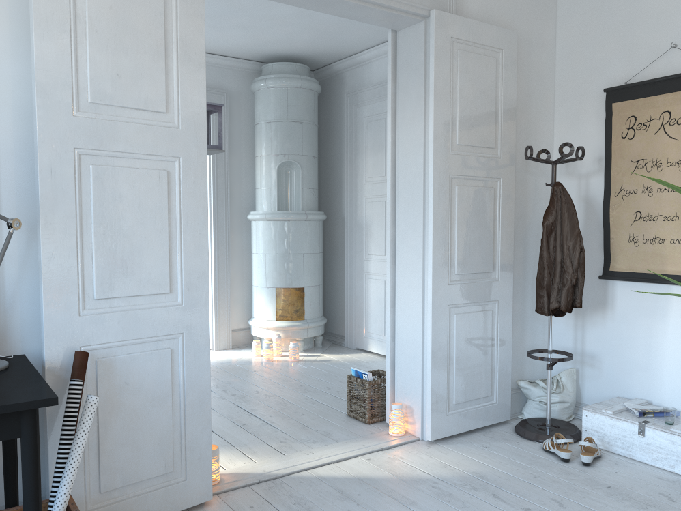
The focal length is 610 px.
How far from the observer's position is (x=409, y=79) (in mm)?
3401

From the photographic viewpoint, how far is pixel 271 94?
5.66 meters

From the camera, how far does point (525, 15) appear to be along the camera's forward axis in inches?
148

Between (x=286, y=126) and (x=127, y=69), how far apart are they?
342 cm

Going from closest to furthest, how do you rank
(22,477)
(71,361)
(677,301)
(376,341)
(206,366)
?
(22,477)
(71,361)
(206,366)
(677,301)
(376,341)

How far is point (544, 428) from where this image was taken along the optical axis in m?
3.51

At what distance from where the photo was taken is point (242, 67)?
5.91m

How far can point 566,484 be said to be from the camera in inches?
111

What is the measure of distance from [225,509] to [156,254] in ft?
3.69

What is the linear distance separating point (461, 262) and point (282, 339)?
9.17 ft

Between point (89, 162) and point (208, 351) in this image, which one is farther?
point (208, 351)

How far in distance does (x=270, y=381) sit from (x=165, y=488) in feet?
7.35

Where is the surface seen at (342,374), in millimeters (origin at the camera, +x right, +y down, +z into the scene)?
(14, 972, 4905)

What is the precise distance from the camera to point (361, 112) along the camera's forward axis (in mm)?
5728

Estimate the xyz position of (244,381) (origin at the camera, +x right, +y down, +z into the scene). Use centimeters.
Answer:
(-75, 98, 468)

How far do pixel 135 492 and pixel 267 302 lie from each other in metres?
3.38

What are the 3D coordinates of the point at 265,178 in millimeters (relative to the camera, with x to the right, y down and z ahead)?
(-707, -728, 5735)

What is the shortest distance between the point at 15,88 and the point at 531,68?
2.91 m

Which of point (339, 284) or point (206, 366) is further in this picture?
point (339, 284)

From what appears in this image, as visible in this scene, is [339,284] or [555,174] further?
[339,284]

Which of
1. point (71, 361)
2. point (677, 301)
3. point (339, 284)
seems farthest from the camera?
point (339, 284)

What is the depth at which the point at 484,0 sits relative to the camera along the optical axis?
353cm

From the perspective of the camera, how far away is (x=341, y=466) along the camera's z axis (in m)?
3.03
